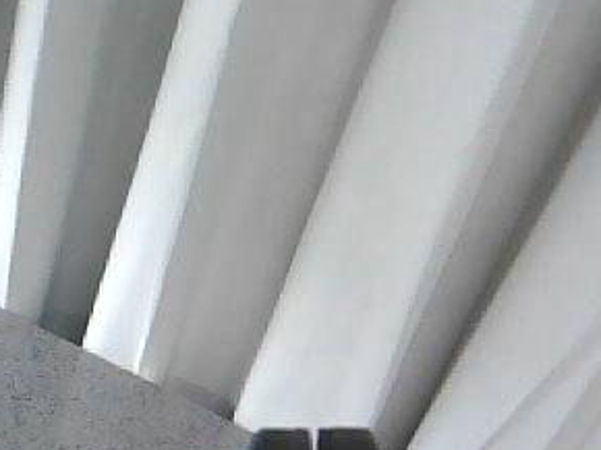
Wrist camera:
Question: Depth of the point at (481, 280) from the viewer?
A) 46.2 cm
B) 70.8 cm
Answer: B) 70.8 cm

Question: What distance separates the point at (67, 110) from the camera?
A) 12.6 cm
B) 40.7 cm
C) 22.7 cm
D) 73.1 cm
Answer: D) 73.1 cm

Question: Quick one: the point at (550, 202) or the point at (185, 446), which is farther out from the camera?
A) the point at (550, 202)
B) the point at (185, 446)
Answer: B) the point at (185, 446)

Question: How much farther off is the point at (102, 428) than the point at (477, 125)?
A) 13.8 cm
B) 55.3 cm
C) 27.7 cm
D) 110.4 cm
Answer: A) 13.8 cm

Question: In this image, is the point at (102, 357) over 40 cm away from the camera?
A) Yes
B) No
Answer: A) Yes

